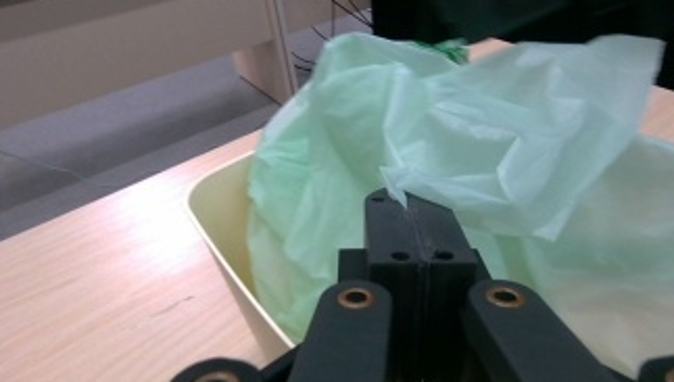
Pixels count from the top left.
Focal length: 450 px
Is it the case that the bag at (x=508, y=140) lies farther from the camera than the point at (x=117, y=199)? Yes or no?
no
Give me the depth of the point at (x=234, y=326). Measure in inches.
around 14.1 in
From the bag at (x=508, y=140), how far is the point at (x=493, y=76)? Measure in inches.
around 1.6 in
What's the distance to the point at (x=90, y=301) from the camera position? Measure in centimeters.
around 39.9 cm
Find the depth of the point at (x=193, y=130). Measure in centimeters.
around 196.9 cm
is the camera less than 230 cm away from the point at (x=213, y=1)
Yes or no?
yes
